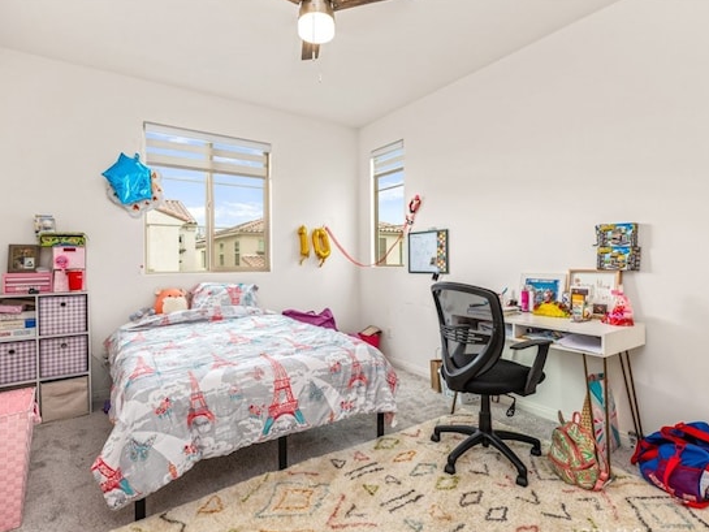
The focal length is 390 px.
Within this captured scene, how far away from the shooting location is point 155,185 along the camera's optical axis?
3.57 metres

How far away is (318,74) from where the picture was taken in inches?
136

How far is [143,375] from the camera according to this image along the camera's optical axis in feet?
6.31

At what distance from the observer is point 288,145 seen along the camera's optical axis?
14.2 feet

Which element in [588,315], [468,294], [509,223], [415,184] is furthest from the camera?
[415,184]

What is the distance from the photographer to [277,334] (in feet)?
9.34

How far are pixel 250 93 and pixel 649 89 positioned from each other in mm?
3185

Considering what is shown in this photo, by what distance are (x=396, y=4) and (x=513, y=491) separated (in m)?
2.87

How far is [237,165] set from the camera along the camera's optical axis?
410 centimetres

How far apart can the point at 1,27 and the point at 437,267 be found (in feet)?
12.4

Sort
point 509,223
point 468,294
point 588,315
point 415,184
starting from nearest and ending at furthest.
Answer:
point 468,294 → point 588,315 → point 509,223 → point 415,184

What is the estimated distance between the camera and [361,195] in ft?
15.7

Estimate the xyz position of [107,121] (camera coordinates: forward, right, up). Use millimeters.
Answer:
(3376, -2121, 1239)

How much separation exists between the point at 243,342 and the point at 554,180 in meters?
2.48

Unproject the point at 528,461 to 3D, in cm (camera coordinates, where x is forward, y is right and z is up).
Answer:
(222, 99, -111)

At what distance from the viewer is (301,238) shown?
437 centimetres

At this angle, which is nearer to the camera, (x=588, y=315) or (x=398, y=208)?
(x=588, y=315)

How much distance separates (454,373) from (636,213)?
1525 millimetres

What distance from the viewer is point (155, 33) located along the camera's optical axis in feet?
9.19

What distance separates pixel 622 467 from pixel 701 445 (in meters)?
0.39

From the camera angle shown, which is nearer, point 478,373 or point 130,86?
point 478,373

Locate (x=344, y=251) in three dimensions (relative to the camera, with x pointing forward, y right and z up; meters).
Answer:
(4.70, -0.13, 0.17)

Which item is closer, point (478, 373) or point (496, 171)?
point (478, 373)
